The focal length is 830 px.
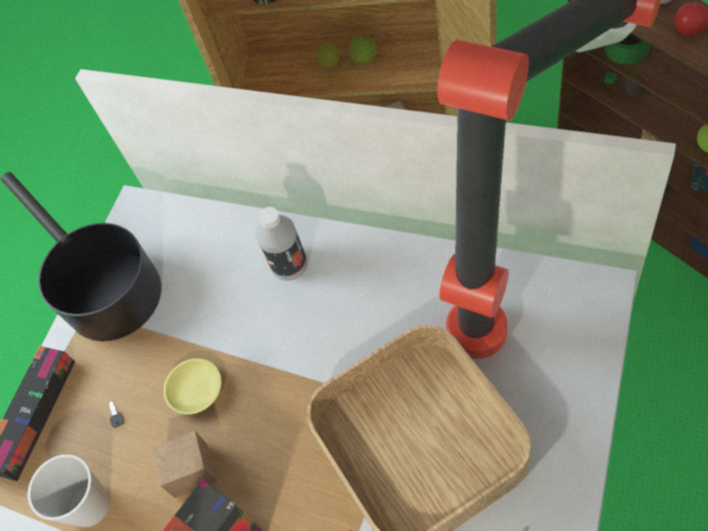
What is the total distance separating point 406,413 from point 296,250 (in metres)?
0.306

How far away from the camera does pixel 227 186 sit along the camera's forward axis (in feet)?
4.905

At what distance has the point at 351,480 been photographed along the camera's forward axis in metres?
1.159

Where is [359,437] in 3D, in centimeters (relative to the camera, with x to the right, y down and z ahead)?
(0.8, 24.6, 119.0)

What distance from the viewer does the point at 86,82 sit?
1.340m

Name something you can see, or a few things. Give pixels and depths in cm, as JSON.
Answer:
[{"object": "bin", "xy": [419, 434], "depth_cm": 117.9}, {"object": "bottle", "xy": [280, 245], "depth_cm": 126.2}, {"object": "cup", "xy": [67, 491], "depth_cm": 119.7}, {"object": "box", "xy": [183, 464], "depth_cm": 114.8}]

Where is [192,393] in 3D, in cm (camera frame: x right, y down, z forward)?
(-24.6, 19.5, 126.6)

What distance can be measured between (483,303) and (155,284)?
556 mm

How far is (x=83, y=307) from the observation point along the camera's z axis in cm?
137.8

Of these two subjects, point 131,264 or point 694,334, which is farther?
point 694,334

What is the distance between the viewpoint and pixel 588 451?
113.4 cm

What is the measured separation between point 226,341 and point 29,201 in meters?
0.407

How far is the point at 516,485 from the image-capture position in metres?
1.119

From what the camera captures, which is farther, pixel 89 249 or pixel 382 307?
pixel 89 249

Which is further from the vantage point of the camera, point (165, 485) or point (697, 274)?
point (697, 274)

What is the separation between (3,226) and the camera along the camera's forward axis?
2679 mm

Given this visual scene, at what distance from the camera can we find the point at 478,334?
1.195m

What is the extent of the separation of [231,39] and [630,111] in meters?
1.073
